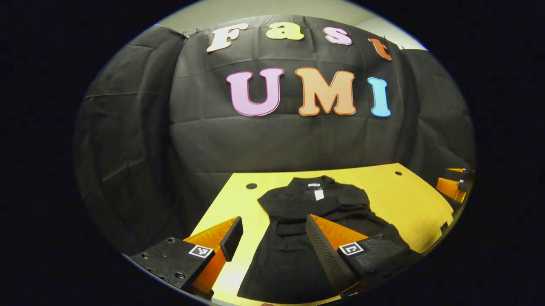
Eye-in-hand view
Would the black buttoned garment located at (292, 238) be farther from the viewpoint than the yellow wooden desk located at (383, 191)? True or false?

false

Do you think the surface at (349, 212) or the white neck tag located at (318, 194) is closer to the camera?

the surface at (349, 212)

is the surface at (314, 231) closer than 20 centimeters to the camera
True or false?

true

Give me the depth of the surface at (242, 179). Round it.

64 centimeters

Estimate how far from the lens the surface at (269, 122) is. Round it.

67 centimeters

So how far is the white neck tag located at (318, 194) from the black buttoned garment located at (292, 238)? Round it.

21 centimeters

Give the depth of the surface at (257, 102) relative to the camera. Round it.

65 centimeters

